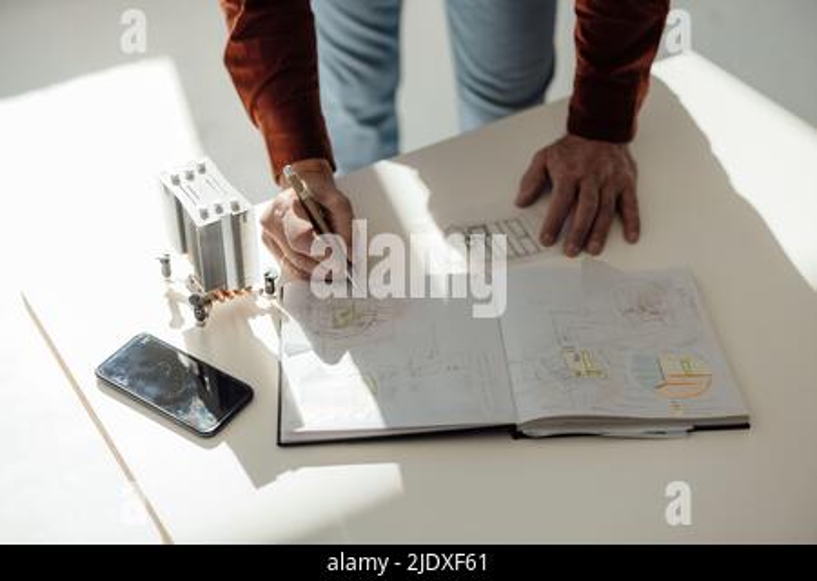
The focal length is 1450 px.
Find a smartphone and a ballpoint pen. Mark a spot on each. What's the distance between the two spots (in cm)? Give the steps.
Smartphone: at (175, 384), depth: about 143.9 cm
Ballpoint pen: at (314, 215), depth: about 152.8 cm
Offset across the image: about 21.8 cm
Depth offset = 152.8 - 143.9 = 8.9 cm
Straight-line distance = sqrt(offset across the image^2 + depth offset^2) = sqrt(21.8^2 + 8.9^2) = 23.5 cm
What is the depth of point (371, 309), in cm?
151.5
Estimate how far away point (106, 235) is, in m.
1.63
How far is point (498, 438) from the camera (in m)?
1.40
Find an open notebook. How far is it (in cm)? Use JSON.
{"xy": [507, 362], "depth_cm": 145.2}
